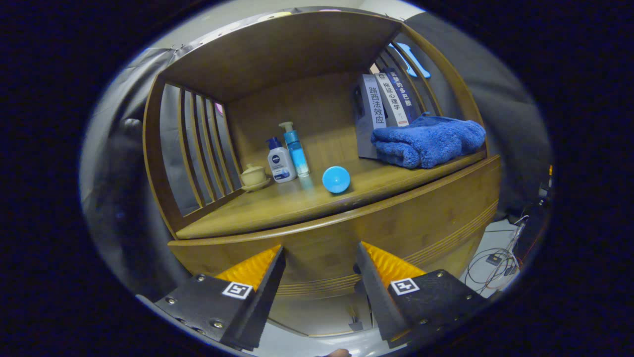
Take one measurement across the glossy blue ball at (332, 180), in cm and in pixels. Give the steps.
Actual span ≈ 3.1 cm
Edges: (323, 184), (349, 175)
Apparent span = √((349 - 323)² + (184 - 175)²) = 28 px
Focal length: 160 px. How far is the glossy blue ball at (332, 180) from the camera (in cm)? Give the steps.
Depth = focal length · actual span / apparent span = 160 · 3.1 / 28 = 17.7 cm
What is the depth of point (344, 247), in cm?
14.8
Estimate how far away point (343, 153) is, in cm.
51.1
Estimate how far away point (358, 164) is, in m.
0.368
